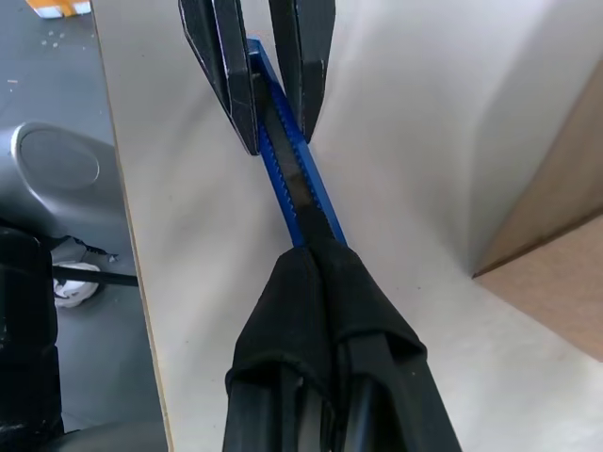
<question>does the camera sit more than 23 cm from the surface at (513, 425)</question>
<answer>No</answer>
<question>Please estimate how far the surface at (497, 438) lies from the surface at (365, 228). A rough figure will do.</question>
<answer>Close to 6 cm.</answer>
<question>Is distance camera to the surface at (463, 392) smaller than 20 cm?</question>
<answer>Yes</answer>
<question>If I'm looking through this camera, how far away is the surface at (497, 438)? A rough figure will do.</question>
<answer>It's about 9 cm away.</answer>
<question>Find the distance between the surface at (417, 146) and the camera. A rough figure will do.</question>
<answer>The depth is 13 cm.</answer>
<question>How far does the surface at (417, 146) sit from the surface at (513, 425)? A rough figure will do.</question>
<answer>It's about 9 cm.</answer>
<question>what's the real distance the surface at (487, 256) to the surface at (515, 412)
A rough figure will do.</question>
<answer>Around 4 cm.</answer>
